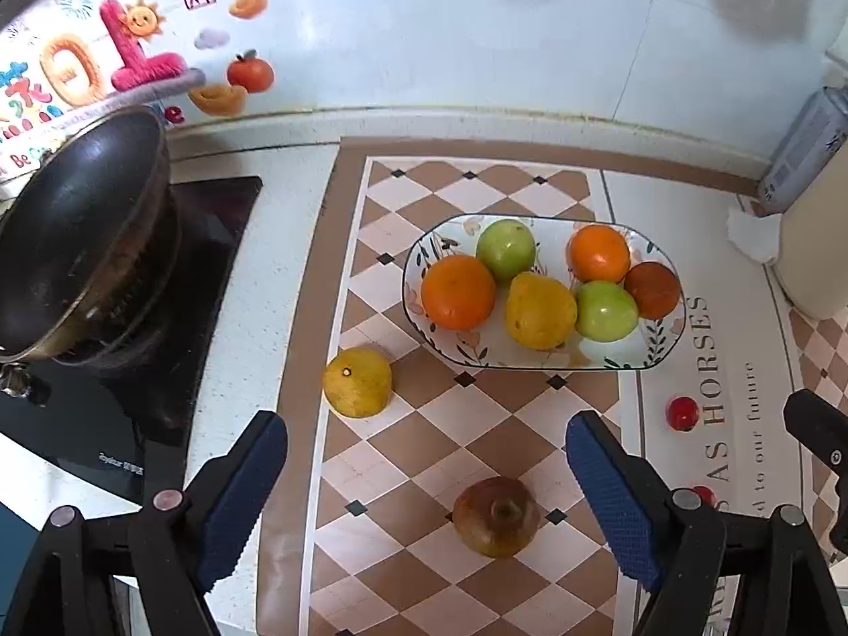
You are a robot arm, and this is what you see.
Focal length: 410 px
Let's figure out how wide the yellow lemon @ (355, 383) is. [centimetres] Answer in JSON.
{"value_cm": 5.5}
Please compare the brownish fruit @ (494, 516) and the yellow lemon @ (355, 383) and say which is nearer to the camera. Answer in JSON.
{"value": "brownish fruit"}
